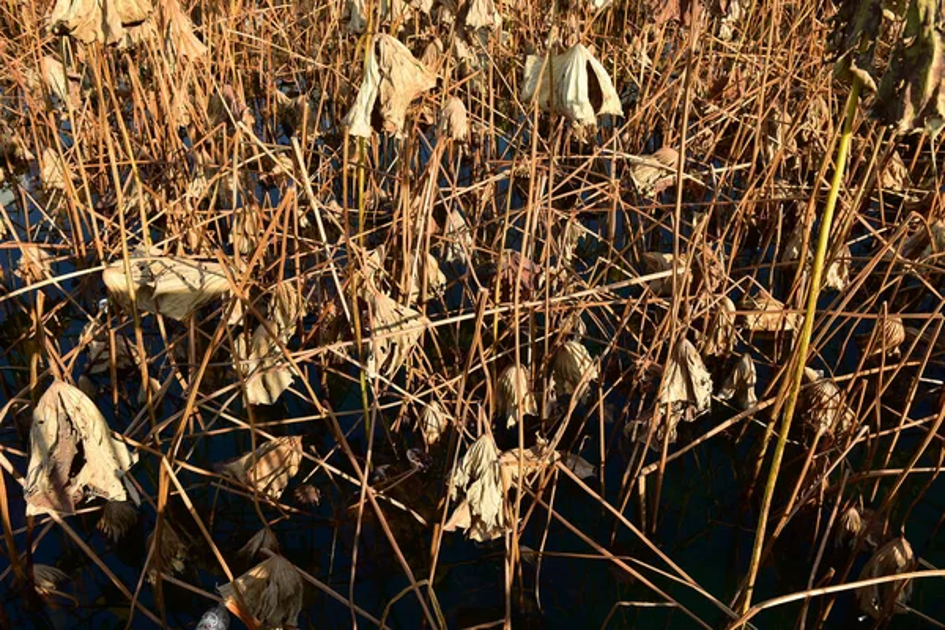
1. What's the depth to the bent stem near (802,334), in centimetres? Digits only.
232.8
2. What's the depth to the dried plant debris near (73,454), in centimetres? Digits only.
250.3
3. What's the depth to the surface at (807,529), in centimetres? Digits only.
334.9
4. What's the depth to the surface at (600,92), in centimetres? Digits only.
270.7
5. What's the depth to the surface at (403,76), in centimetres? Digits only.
259.1
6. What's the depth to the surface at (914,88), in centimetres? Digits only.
193.3
